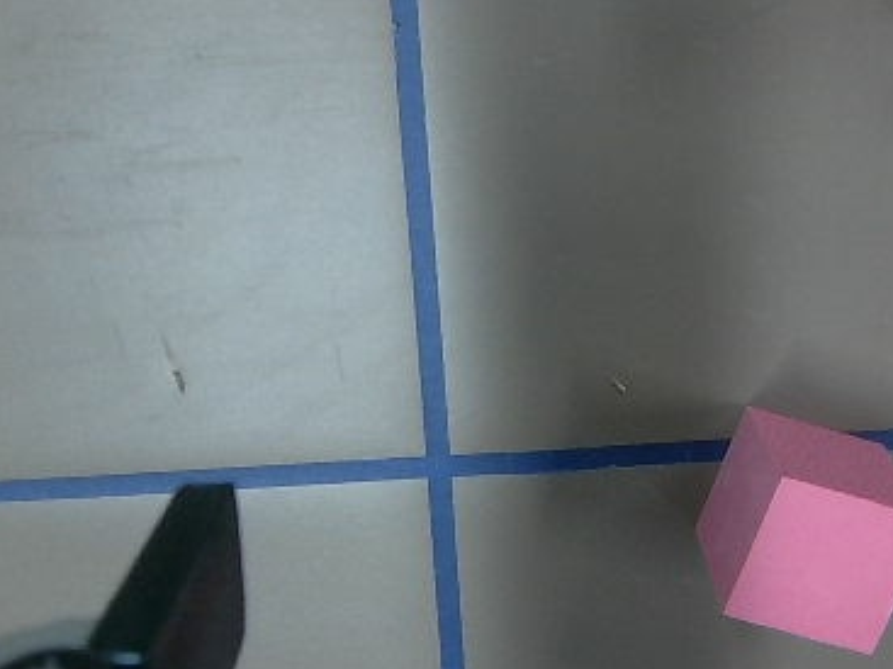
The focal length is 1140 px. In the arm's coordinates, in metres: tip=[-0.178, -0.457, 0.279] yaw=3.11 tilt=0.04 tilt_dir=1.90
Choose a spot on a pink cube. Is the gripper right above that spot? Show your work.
Pink cube: pixel (811, 516)
Where the gripper would land: (534, 151)
Gap right in the image ≈ 0.095 m
Gap up in the image ≈ -0.122 m
Image right, in the arm's axes = (cos(yaw), sin(yaw)) = (cos(3.11), sin(3.11)) = (-1.000, 0.032)
Image up, in the arm's axes = (-sin(yaw), cos(yaw)) = (-0.032, -1.000)
Move = gap right × image right + gap up × image up = 0.095 × (-1.000, 0.032) + (-0.122) × (-0.032, -1.000) = (-0.091, 0.125) m
New position = tip + move = (-0.178, -0.457) + (-0.091, 0.125) = (-0.269, -0.332) m
Distance to move = √((-0.091)² + 0.125²) = 0.155 m
Lined up (within 0.02 m)? 0.155 ≥ 0.02, so no
